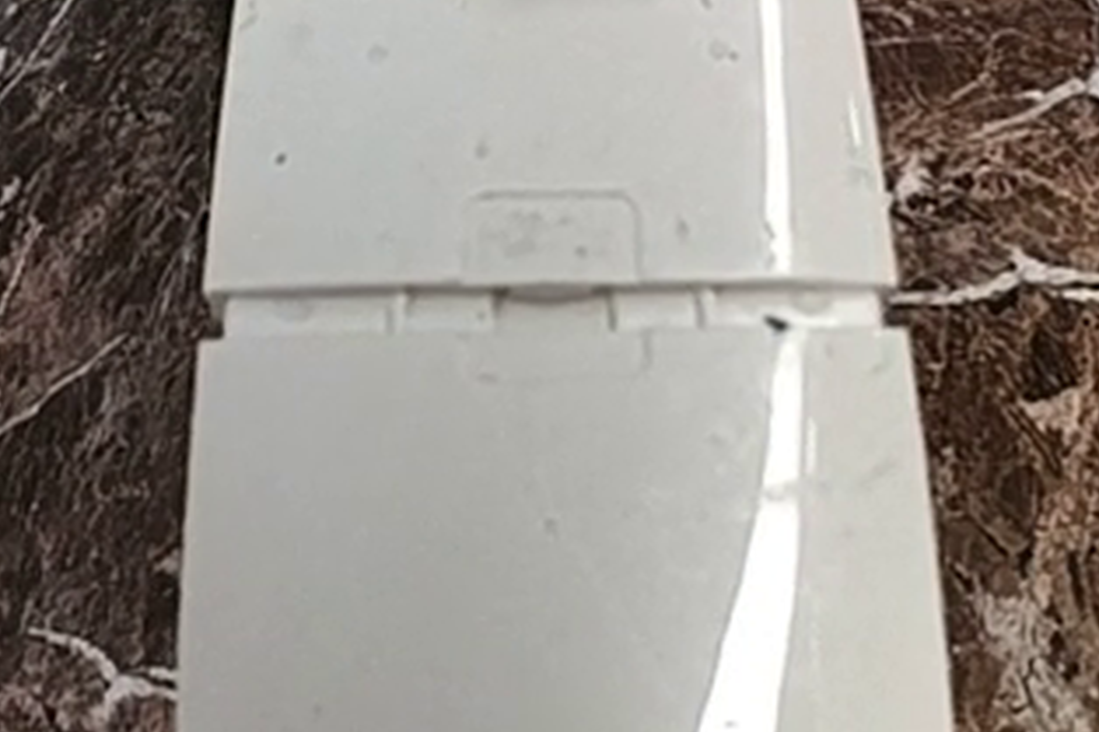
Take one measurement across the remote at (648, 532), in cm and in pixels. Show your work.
Real span ~ 5.4 cm
Endpoints: (187, 532), (932, 532)
Apparent span = 932 - 187 = 745 px
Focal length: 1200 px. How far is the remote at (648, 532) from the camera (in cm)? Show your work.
Distance from the camera = focal length * real span / apparent span = 1200 * 5.4 / 745 = 8.7 cm
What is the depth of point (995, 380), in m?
0.278
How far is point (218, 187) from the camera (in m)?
0.094
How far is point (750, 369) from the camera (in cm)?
8.8
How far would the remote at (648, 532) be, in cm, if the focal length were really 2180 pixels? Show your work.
Distance from the camera = focal length * real span / apparent span = 2180 * 5.4 / 745 = 15.8 cm
